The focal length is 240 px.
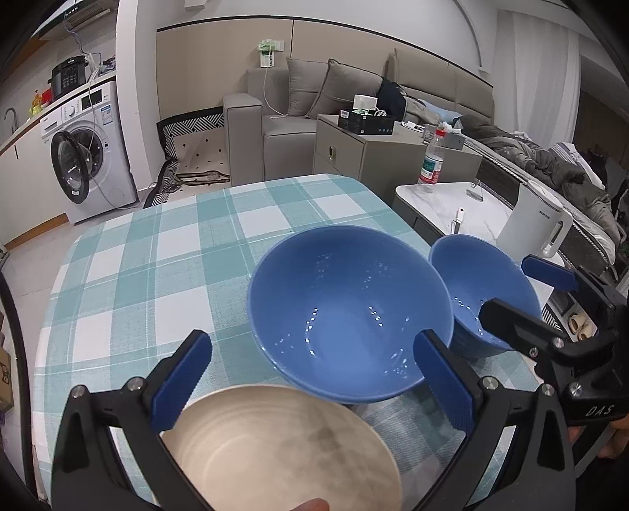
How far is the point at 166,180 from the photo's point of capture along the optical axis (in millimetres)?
1390

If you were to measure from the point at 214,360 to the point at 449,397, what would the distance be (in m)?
0.227

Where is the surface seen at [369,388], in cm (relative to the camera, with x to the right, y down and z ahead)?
(4.3, 9.8, 16.4)

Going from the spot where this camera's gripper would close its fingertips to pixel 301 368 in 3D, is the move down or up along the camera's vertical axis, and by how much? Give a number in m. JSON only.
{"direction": "down", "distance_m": 0.055}

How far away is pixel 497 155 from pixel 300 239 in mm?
1706

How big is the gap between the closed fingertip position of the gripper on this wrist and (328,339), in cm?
11.7

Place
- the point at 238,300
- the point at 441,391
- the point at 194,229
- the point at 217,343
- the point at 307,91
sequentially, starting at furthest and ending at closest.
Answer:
the point at 307,91, the point at 194,229, the point at 238,300, the point at 217,343, the point at 441,391

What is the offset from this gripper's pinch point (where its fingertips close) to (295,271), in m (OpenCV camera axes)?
(-0.017, -0.025, 0.103)

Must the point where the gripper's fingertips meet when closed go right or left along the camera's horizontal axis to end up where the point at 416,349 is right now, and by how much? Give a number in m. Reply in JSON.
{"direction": "right", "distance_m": 0.050}

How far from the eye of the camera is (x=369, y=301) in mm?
253

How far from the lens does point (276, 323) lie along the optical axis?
19.9cm

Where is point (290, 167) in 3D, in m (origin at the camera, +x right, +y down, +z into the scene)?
(-0.126, -0.533, 1.293)

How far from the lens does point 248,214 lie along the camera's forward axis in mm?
413

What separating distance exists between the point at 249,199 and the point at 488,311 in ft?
1.445

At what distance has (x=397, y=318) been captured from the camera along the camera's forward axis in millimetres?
229

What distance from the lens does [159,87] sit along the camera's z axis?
1171mm

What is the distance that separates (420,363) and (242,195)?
0.453m

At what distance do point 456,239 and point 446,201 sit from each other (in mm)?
553

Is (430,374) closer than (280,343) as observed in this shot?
Yes

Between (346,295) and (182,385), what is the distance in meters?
0.204

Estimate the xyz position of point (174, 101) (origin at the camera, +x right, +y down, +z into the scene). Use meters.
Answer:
(-1.056, -1.219, 1.309)

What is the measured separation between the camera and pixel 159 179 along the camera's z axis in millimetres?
1322

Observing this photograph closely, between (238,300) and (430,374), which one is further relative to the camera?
(238,300)

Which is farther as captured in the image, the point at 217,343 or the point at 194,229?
the point at 194,229

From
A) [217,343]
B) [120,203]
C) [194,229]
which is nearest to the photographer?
[217,343]

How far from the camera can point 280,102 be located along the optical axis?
1.494 metres

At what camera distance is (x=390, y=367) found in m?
0.198
